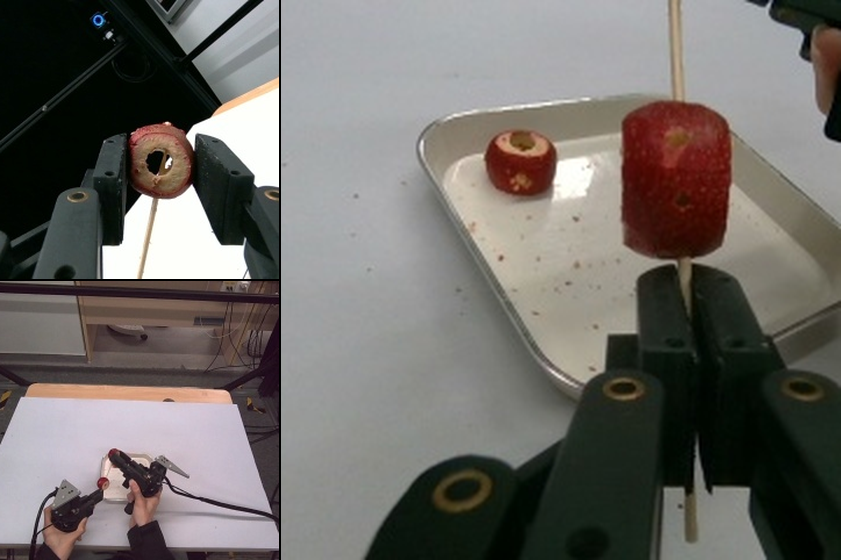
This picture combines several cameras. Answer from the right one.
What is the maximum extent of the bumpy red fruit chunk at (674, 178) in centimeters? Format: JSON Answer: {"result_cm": 2.6}
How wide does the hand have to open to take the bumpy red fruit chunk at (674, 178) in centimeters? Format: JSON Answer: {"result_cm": 1.8}
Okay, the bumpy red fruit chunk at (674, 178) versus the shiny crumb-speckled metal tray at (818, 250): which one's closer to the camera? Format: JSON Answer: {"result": "bumpy red fruit chunk"}
